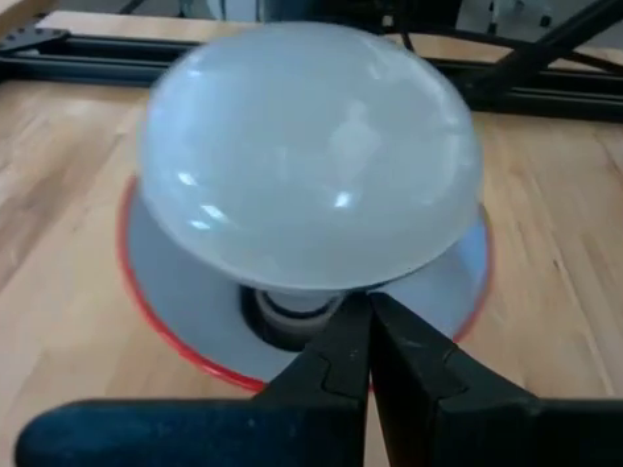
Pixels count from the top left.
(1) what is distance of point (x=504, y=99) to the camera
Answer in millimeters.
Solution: 428 mm
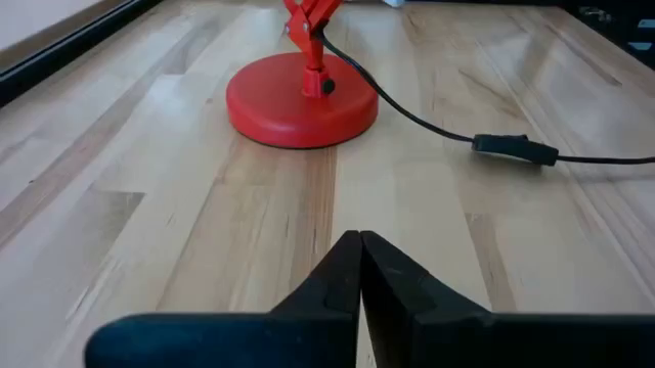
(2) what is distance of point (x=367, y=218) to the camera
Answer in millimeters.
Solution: 233 mm
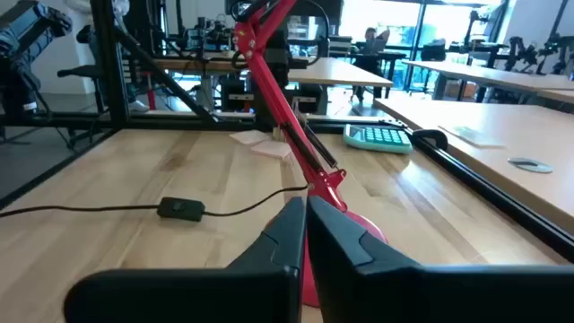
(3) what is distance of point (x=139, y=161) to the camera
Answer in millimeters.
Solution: 544 mm
